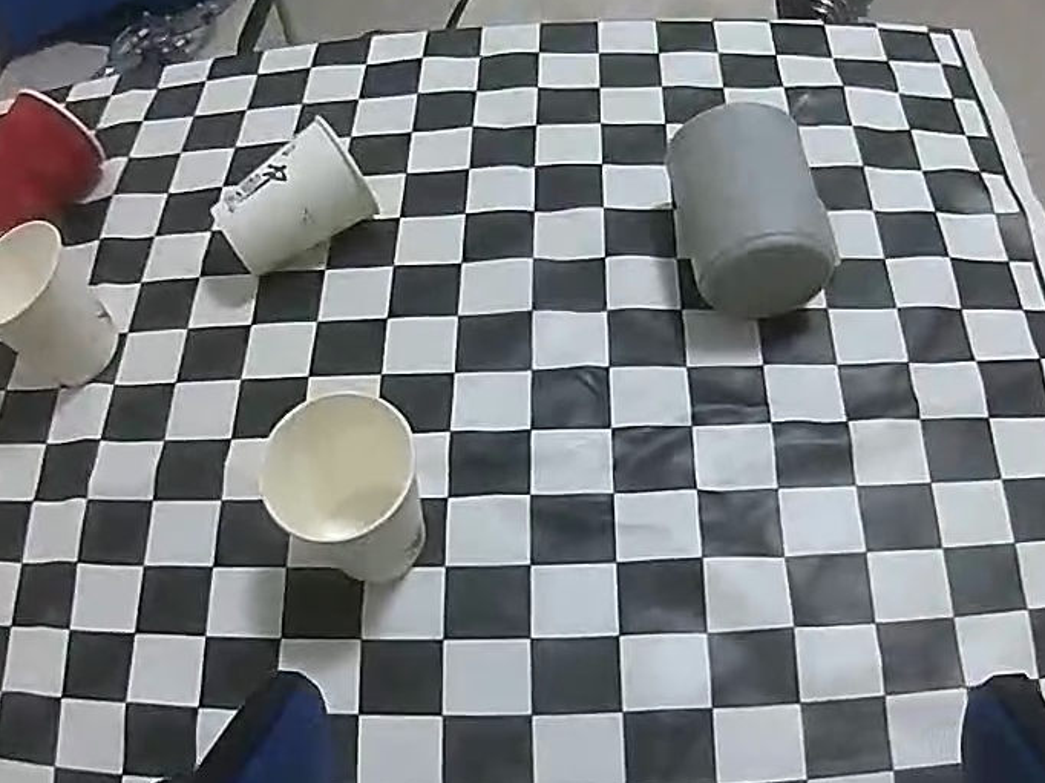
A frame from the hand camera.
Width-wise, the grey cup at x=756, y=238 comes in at 4 inches.
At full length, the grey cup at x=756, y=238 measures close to 6 inches.
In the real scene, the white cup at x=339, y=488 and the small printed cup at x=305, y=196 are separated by 8 inches, point to point.
